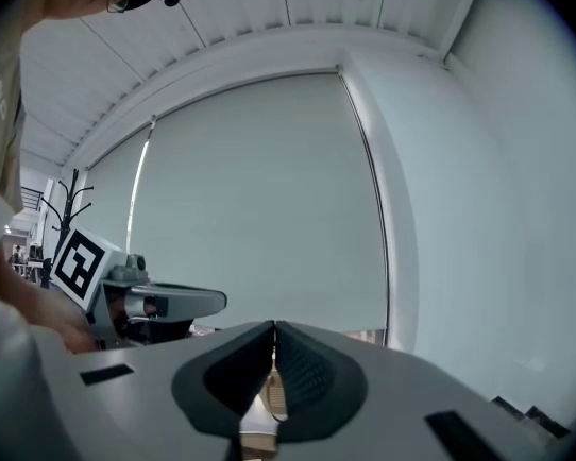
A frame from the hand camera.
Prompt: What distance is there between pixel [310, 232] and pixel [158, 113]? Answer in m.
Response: 1.834 metres.

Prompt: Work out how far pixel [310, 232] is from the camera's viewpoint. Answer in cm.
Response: 76.6 centimetres.

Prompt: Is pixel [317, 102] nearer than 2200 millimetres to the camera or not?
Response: Yes.

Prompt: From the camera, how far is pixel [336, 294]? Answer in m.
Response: 0.698 metres.

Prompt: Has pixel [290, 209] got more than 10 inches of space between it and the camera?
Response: Yes.

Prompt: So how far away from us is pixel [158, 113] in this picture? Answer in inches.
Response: 43.6 inches.

